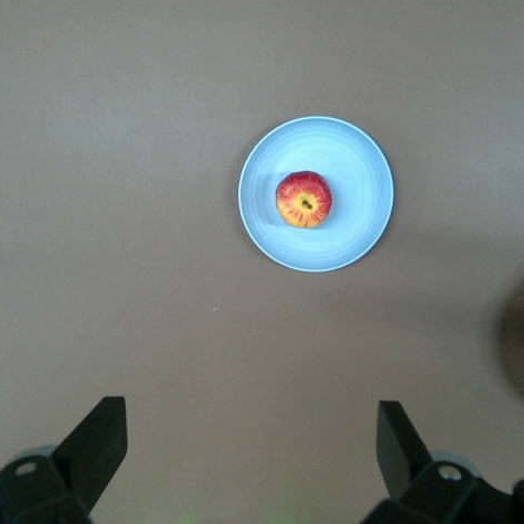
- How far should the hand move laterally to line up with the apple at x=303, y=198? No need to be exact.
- Right by 4 cm
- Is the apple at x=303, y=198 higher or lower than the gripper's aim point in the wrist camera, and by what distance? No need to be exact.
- Up by 11 cm
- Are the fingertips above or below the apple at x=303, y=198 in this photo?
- Below
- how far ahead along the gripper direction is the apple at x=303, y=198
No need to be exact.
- About 36 cm
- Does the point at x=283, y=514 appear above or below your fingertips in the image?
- Below
